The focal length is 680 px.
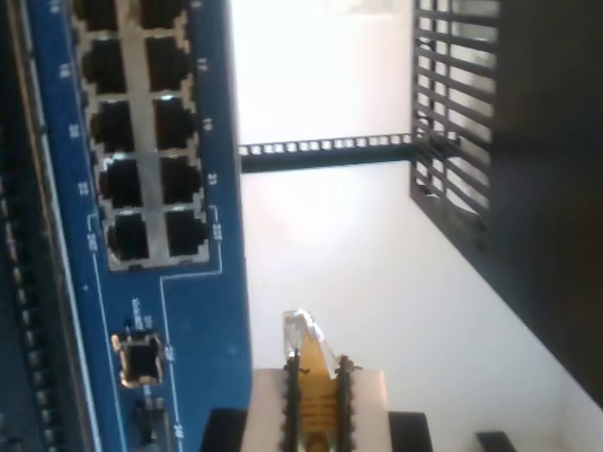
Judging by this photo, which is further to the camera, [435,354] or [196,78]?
[435,354]

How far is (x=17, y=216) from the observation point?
16.4cm

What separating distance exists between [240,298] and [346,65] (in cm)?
138.5

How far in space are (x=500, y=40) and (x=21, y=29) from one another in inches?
11.77

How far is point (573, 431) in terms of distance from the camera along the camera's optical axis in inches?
159.61

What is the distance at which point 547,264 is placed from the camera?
0.355m

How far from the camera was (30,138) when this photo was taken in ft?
0.525

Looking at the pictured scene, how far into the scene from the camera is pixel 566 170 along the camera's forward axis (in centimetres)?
32.6

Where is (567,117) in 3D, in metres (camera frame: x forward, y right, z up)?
(0.320, 0.124, 0.051)

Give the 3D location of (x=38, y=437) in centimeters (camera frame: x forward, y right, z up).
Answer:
(18.9, -7.1, -5.7)

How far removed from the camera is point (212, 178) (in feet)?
0.580

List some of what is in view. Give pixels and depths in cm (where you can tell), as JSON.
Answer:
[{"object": "yellow cable", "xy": [313, 419]}, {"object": "slatted dark panel", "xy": [452, 115], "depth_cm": 49.5}, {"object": "blue network switch", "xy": [204, 307], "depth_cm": 19.2}, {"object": "single port", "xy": [140, 357], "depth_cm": 19.4}]

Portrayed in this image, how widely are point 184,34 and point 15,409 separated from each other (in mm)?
107

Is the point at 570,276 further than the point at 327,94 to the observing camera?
No

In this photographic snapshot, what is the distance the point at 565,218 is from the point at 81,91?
0.246 meters

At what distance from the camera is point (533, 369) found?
12.938 ft

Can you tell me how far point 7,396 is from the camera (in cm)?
18.1

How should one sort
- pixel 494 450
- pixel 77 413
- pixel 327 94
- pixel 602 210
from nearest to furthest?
pixel 77 413, pixel 602 210, pixel 327 94, pixel 494 450
